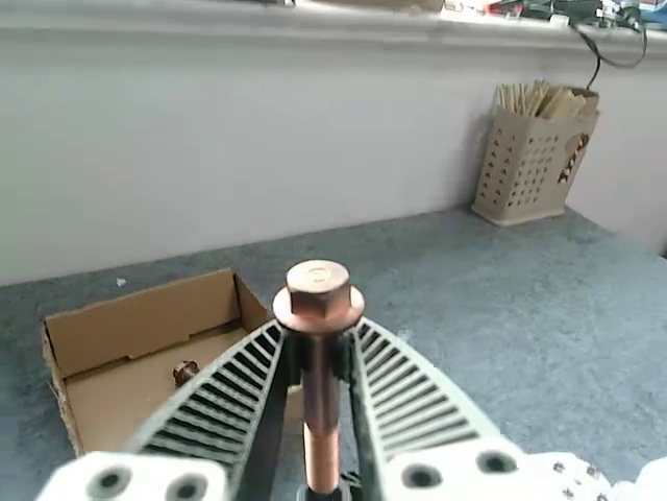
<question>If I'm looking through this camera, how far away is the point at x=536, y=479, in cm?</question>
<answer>7.2cm</answer>
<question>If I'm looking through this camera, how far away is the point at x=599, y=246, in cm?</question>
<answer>64.9cm</answer>
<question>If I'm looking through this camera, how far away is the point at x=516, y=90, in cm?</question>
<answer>63.1cm</answer>
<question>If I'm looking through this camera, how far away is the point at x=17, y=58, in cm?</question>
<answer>37.9cm</answer>
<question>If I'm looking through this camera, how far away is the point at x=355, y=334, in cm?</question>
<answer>11.7cm</answer>
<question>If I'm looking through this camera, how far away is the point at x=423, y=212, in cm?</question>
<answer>69.3cm</answer>
